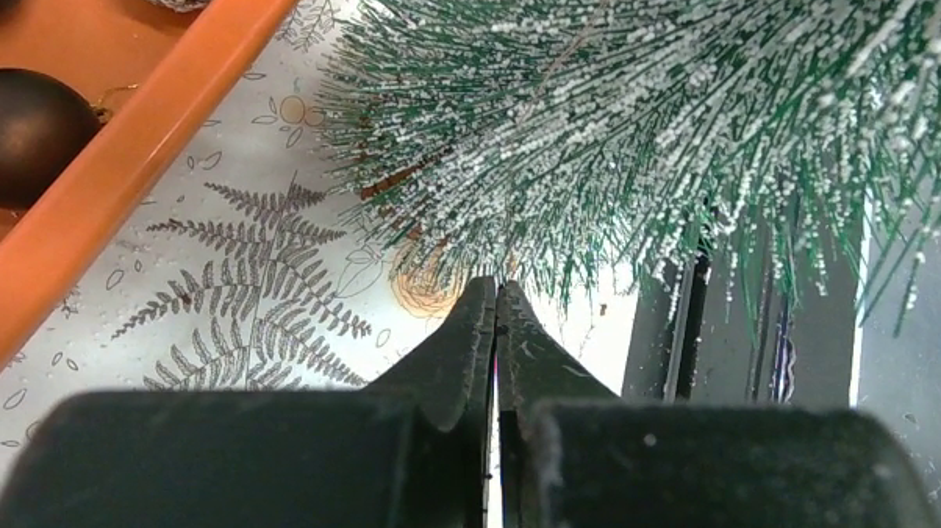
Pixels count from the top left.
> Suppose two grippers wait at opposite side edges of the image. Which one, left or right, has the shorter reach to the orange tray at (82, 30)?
Left
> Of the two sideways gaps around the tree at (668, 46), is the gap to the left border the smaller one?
No
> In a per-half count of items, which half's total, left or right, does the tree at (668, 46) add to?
Right
